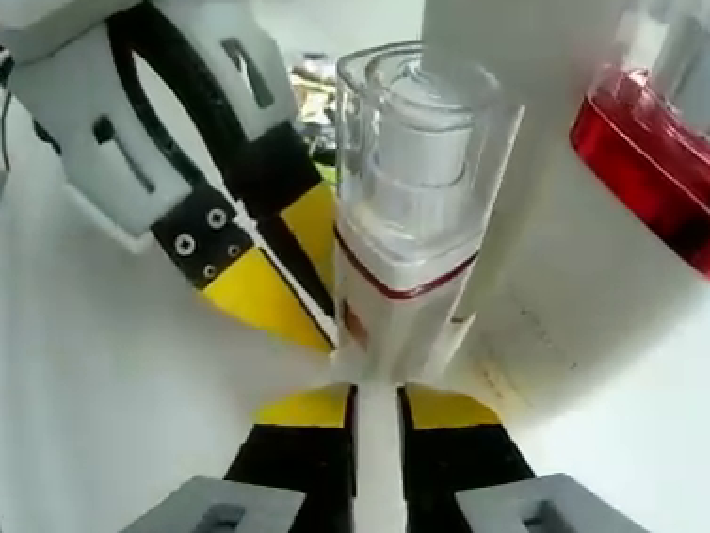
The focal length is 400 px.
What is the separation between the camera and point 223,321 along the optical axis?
0.552 feet

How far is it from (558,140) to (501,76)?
0.018 metres

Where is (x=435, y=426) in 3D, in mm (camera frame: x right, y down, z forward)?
(18, 38, 88)

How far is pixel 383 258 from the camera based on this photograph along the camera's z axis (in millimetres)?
80

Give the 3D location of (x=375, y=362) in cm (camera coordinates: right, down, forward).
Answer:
(0.6, 2.9, 11.8)

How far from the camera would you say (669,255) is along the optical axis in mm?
42

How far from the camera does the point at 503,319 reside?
0.287 ft

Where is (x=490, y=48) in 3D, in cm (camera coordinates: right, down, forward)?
(2.7, -4.4, 6.9)

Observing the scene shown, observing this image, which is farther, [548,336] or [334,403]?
[334,403]

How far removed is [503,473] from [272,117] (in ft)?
0.382

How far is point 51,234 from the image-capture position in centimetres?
19.1

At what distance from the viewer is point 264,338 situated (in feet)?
0.540

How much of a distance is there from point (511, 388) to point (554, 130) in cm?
6.2

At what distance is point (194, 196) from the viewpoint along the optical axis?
0.103 metres

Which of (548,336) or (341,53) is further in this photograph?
(341,53)

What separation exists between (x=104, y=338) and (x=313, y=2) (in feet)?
1.466

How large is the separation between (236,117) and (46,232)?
0.176 metres

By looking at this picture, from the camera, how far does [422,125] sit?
6.0 cm

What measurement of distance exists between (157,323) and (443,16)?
0.164m

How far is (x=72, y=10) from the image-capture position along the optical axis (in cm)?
6.5

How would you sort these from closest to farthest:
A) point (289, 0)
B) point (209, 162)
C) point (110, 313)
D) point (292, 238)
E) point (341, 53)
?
point (292, 238) → point (110, 313) → point (209, 162) → point (341, 53) → point (289, 0)

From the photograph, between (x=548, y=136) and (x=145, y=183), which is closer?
(x=548, y=136)

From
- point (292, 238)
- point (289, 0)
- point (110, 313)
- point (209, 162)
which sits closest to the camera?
point (292, 238)
